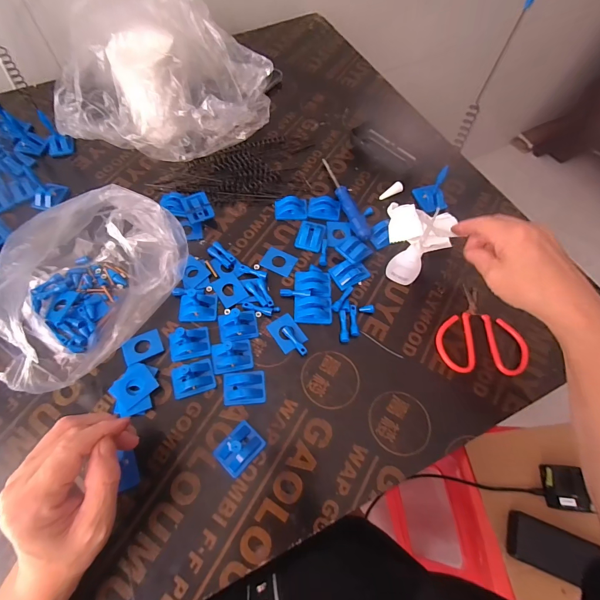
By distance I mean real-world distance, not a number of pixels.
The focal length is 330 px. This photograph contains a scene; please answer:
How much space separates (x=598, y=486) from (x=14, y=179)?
0.75 meters

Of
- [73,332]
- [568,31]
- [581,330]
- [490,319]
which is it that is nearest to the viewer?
[581,330]

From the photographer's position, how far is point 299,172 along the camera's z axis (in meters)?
0.50

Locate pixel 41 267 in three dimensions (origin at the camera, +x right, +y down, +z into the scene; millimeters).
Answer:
(-321, -41, 385)

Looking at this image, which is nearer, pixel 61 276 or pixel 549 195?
pixel 61 276

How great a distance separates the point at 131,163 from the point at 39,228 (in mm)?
216

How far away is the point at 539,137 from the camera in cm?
171.2

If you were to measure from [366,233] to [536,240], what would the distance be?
0.18 meters

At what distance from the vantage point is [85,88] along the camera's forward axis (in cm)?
42.0

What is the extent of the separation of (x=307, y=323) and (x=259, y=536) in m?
0.21

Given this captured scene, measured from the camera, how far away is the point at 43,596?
209 mm

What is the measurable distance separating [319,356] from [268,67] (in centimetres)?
44.8

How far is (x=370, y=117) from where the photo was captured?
0.56 meters

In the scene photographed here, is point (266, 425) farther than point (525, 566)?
No

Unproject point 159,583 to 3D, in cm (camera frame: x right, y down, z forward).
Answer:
(-12.2, 24.6, 27.6)

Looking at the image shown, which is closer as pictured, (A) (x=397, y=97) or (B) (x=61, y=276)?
(B) (x=61, y=276)

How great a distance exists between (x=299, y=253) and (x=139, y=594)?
14.82 inches

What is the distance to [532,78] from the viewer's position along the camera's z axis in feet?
4.99

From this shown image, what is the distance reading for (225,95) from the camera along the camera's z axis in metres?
0.52

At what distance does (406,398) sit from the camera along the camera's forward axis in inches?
14.36

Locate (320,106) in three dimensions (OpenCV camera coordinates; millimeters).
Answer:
(33, -333, 571)

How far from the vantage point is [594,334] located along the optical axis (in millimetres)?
282

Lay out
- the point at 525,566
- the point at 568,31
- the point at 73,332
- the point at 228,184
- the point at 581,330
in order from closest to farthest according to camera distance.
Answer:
the point at 581,330 < the point at 73,332 < the point at 228,184 < the point at 525,566 < the point at 568,31
